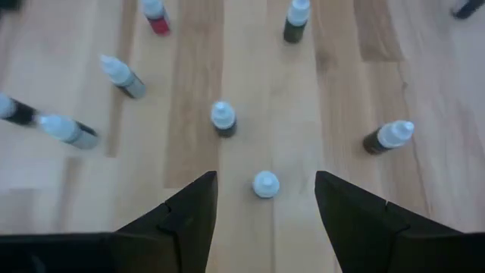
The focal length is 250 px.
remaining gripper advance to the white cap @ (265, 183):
6.4 centimeters
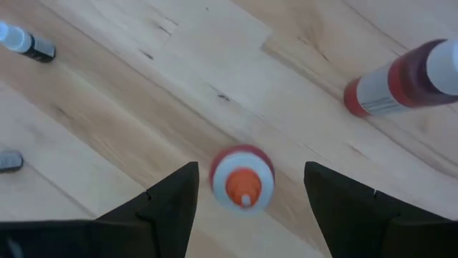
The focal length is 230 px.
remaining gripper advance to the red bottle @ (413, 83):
2.7 centimeters
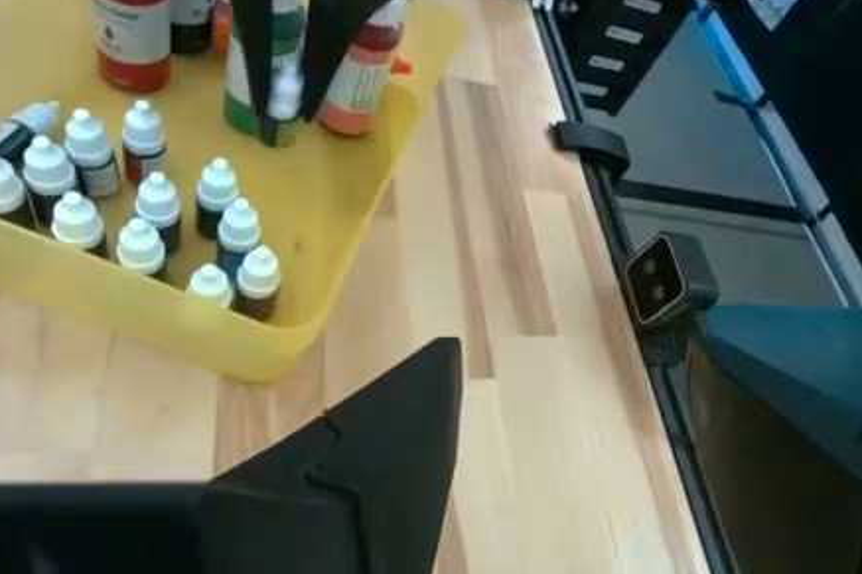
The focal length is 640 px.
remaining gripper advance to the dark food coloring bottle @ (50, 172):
16.4 centimeters
